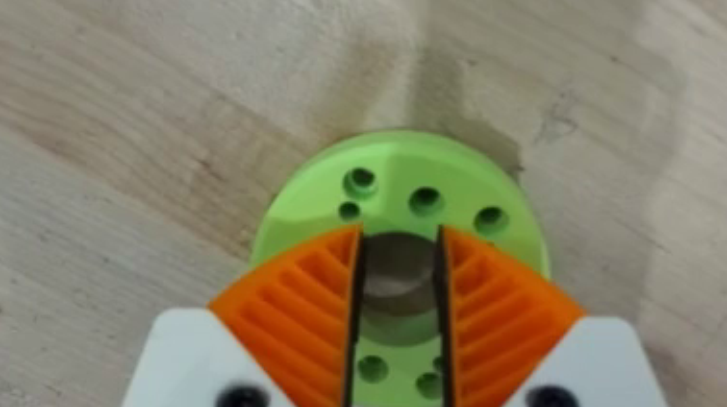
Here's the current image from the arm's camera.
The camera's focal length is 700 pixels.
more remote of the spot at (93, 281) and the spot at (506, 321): spot at (93, 281)
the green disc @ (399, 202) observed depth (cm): 20
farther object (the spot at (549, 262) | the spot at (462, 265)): spot at (549, 262)
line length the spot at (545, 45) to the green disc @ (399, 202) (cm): 6
